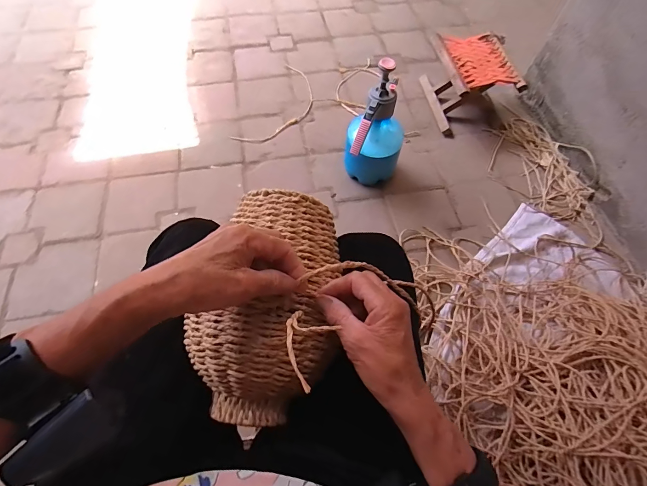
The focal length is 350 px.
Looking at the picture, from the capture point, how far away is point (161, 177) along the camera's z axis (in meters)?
1.063

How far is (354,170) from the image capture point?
3.375 ft

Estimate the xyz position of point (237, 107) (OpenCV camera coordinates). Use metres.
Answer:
(-0.310, -0.487, 1.257)

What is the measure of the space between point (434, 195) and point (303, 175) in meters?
0.414

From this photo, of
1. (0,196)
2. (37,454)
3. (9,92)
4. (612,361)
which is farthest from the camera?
(9,92)

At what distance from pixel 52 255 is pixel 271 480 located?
0.976 meters

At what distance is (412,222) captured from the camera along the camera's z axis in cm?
103.7

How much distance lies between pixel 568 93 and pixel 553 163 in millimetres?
218

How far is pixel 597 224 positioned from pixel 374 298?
1.106m

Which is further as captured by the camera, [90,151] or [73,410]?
[90,151]

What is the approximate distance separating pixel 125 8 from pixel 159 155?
100.8 cm

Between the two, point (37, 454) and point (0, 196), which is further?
point (0, 196)

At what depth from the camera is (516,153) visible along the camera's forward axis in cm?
119.0

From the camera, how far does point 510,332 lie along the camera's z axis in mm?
861

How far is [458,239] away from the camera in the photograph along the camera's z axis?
1.025 meters

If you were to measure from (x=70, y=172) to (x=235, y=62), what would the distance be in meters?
0.711

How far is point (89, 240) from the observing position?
0.953m

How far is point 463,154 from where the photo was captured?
1.188 m

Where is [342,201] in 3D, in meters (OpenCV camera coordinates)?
(0.056, -0.124, 1.049)

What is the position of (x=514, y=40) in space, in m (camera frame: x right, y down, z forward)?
(0.821, -0.869, 1.502)

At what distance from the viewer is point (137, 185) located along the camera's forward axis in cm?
103.6

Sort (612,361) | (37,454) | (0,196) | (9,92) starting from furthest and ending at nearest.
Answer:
(9,92), (0,196), (612,361), (37,454)
